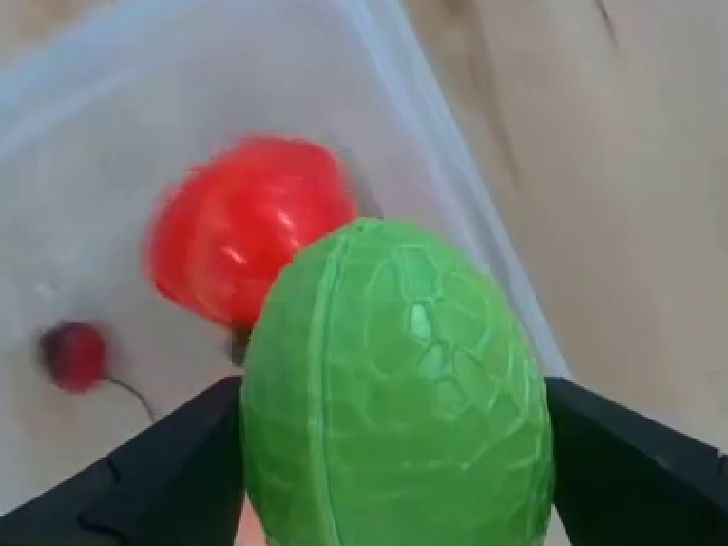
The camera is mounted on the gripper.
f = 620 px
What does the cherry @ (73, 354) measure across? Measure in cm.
2.2 cm
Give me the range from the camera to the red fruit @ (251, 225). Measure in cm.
15.3 cm
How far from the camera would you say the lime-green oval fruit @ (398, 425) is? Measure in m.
0.077 m
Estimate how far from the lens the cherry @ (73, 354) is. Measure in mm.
201 mm
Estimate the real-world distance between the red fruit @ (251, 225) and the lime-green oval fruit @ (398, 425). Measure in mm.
88 mm
